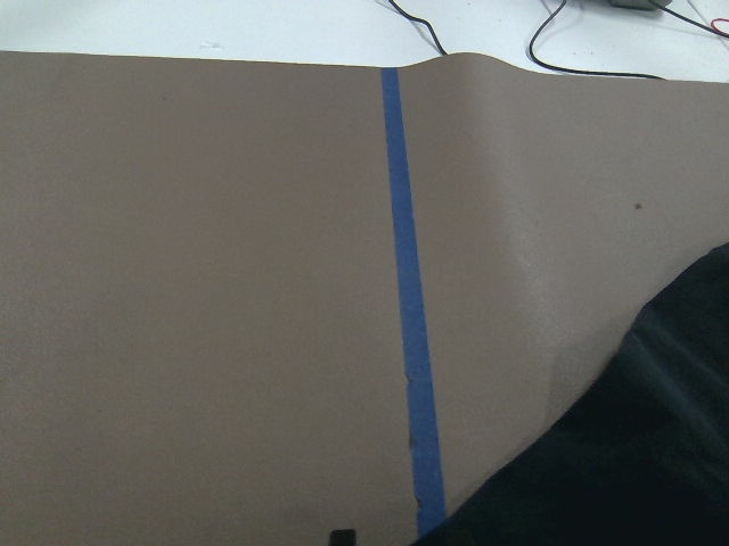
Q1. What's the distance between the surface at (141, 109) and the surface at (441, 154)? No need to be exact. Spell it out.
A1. One hundred sixty-six millimetres.

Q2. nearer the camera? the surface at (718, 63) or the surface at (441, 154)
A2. The surface at (441, 154).

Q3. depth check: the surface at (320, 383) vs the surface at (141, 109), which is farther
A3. The surface at (141, 109).

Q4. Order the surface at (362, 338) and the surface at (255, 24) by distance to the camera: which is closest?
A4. The surface at (362, 338).

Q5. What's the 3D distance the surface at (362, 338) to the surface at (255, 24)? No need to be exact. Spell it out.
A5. Four hundred sixty-one millimetres.

